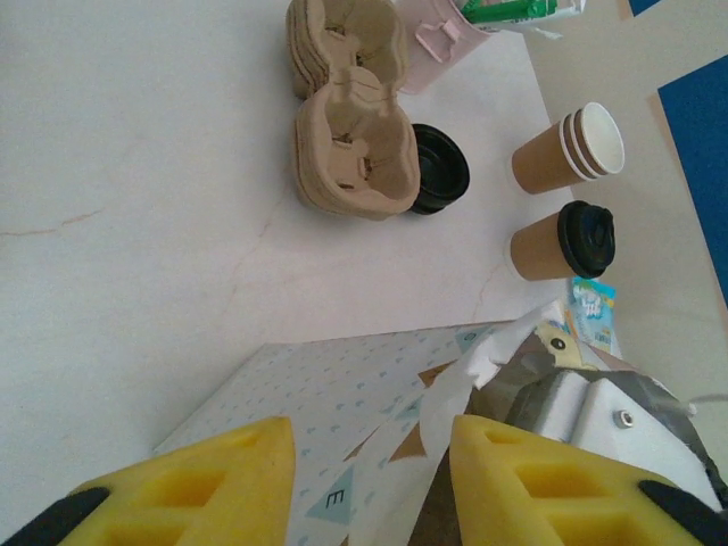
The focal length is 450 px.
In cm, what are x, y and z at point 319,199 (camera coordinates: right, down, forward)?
(-3.6, -5.7, 35.4)

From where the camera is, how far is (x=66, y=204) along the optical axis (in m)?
0.299

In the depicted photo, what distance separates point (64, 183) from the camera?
30.1 centimetres

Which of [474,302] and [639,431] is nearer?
[639,431]

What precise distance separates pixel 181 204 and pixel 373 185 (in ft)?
0.540

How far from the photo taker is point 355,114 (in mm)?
378

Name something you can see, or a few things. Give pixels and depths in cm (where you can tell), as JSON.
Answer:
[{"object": "takeout coffee", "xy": [563, 241], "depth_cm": 47.7}, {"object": "bag", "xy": [341, 410]}]

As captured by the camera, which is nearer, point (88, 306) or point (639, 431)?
point (639, 431)

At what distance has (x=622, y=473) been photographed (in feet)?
0.216

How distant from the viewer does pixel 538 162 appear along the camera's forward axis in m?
0.553

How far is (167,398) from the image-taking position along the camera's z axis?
310mm

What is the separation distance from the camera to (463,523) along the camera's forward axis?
85 mm

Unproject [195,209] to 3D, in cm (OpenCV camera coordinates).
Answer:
(-13.2, -4.9, 34.8)

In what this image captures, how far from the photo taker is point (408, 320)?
44.7cm

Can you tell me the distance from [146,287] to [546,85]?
2.184ft

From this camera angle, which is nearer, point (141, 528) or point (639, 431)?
point (141, 528)

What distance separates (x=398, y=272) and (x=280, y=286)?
5.11 inches

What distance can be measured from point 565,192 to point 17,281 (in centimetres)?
66.5
